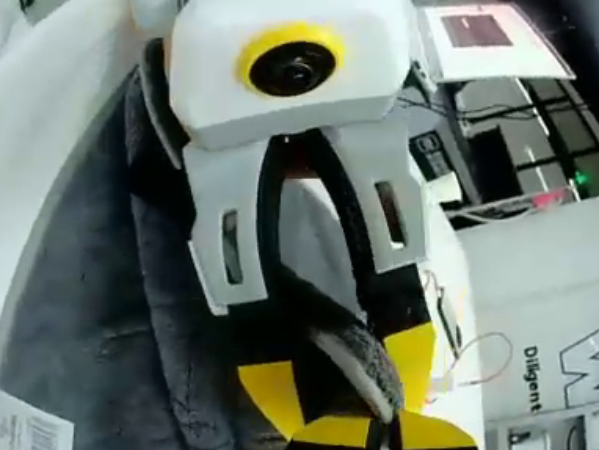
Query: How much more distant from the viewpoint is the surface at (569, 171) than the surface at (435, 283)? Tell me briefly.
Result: It's 211.2 cm farther away.
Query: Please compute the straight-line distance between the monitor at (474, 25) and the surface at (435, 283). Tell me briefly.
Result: About 54.6 cm.
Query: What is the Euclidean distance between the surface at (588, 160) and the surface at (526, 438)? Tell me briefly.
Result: 307.0 cm
